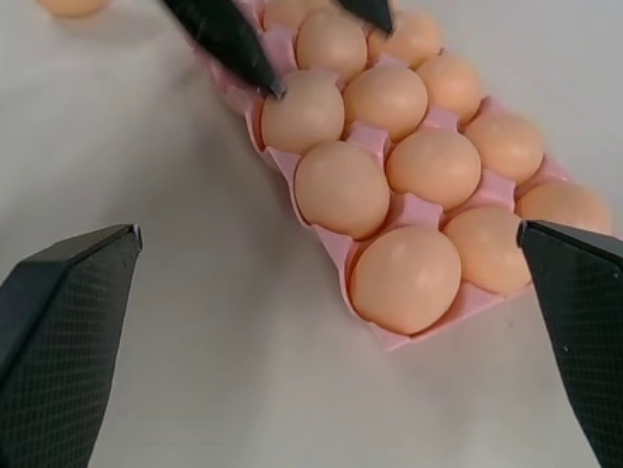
* **the pink egg carton at (460, 308) / point (338, 93) distance (cm):** 12.0
* **point (76, 275) / point (346, 140) distance (cm):** 19.8
* **point (539, 172) / point (401, 138) distance (cm):** 6.9
* **point (285, 4) / point (481, 199) distance (cm):** 16.0
* **depth excess of point (481, 199) over the pink egg carton at (460, 308) (cm):** 3.5
* **closer: point (338, 93) or point (285, 4):** point (338, 93)
